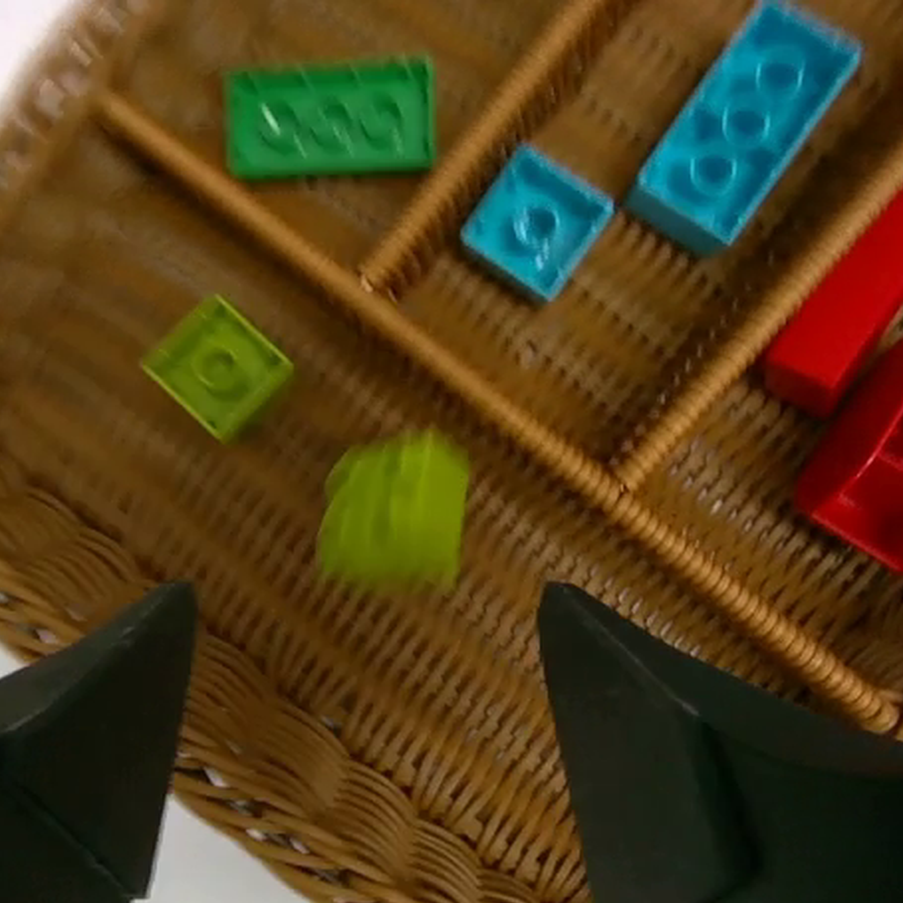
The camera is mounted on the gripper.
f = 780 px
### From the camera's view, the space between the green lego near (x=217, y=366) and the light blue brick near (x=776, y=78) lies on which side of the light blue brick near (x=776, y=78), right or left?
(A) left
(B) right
A

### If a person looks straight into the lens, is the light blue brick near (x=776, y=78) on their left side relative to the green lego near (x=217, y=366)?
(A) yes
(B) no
A

